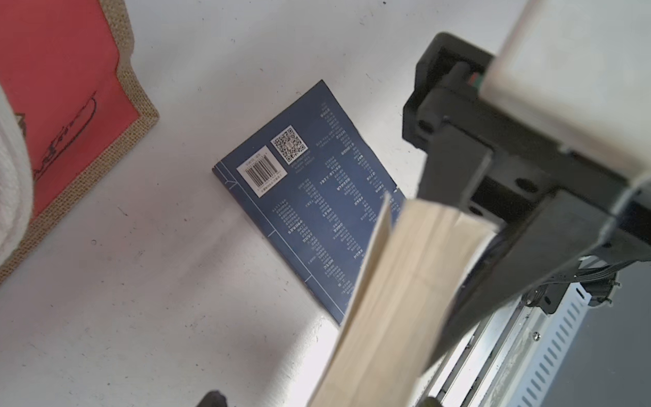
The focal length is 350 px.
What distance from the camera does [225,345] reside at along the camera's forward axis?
0.283m

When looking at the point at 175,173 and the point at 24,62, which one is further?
the point at 175,173

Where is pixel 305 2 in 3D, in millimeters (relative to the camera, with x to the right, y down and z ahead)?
(-25, -206, 406)

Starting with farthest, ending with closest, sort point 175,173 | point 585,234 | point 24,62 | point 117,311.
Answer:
point 175,173 > point 117,311 > point 24,62 > point 585,234

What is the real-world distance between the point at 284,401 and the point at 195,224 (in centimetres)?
16.7

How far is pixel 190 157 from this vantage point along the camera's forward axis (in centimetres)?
31.6

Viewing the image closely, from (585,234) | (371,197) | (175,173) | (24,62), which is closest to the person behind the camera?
(585,234)

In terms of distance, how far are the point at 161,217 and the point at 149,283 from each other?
54mm

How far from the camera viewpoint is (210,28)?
1.173ft

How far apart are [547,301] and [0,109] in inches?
19.59

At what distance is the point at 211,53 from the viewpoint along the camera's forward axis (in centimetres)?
35.1

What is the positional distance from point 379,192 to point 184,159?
0.195 metres

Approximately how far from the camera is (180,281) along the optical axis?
0.929 feet

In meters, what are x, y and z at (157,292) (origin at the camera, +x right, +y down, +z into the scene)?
(-0.142, 0.071, 0.274)

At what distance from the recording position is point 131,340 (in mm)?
257

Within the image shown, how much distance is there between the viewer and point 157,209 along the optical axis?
0.958 ft

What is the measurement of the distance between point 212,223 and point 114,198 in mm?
84

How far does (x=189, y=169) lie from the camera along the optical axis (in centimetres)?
31.2

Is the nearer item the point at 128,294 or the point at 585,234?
the point at 585,234

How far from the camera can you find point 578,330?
1.440ft

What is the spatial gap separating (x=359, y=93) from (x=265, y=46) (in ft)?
0.363

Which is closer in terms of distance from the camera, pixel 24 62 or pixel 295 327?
pixel 24 62

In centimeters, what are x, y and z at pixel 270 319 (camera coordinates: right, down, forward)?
(-5.0, 10.0, 30.4)
